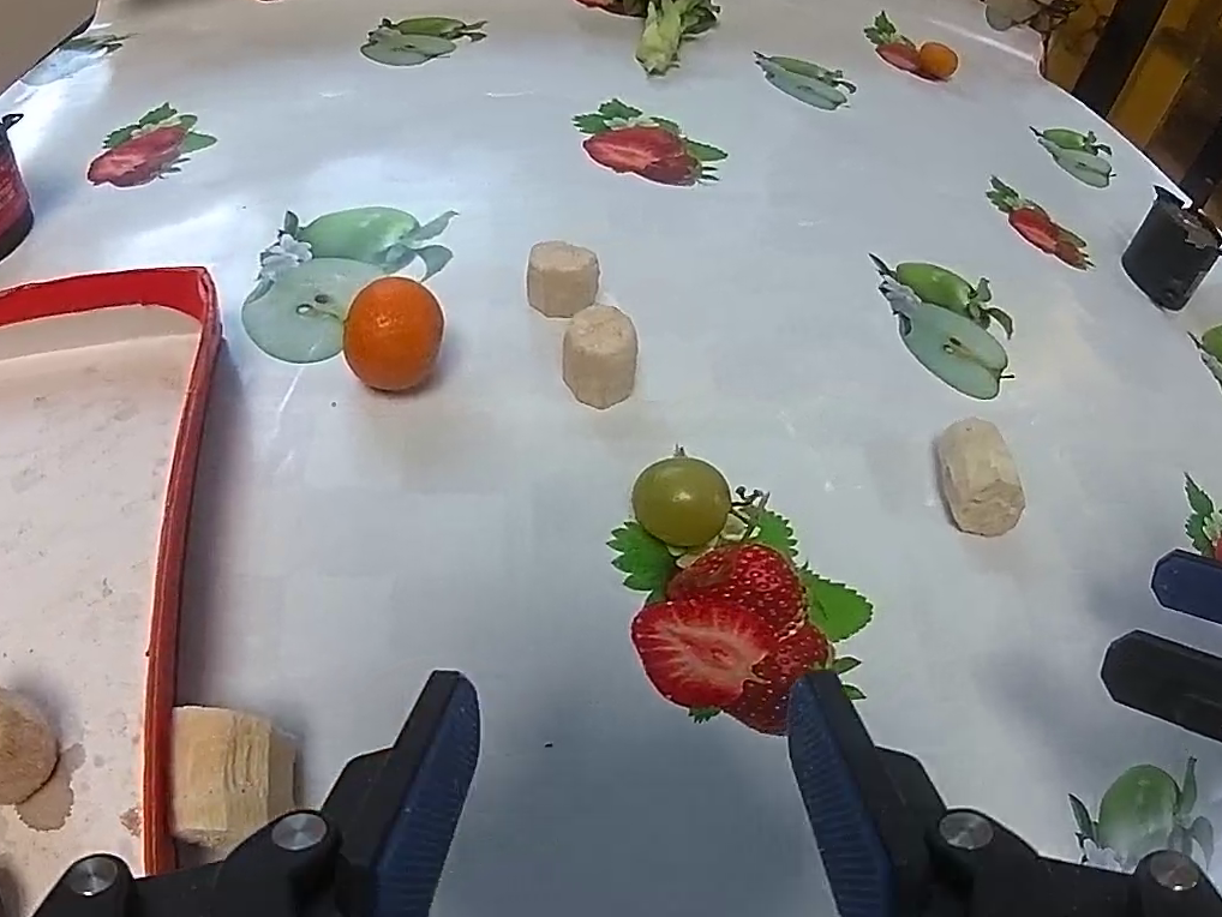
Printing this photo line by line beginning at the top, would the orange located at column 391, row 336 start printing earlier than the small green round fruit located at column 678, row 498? Yes.
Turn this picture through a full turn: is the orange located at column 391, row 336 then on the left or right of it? Left.
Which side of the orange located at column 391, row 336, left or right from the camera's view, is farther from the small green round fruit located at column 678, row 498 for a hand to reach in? Left.
